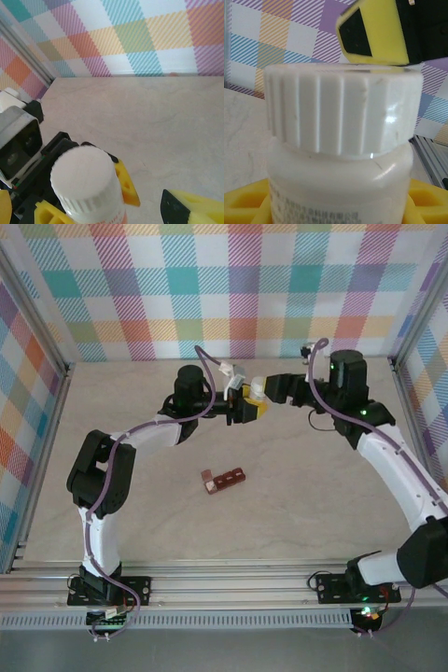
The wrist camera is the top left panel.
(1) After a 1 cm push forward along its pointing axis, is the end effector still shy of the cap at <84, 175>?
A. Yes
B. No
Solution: A
